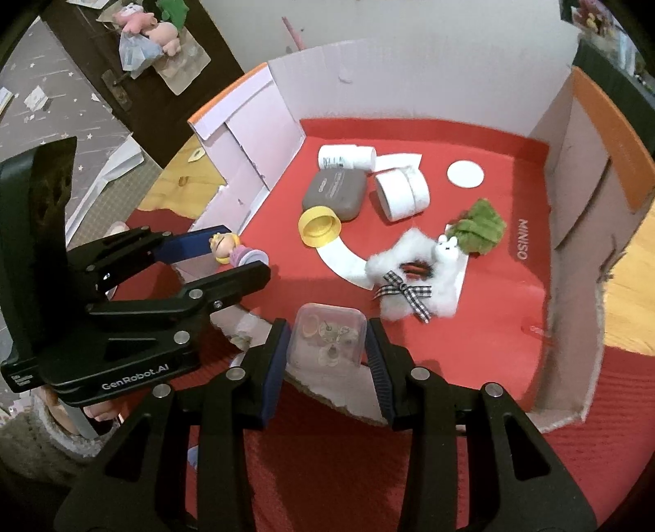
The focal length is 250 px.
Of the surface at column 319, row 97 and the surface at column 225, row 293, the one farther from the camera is the surface at column 319, row 97.
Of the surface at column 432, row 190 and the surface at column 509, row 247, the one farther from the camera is the surface at column 432, row 190.
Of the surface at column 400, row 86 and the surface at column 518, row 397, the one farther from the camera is the surface at column 400, row 86.
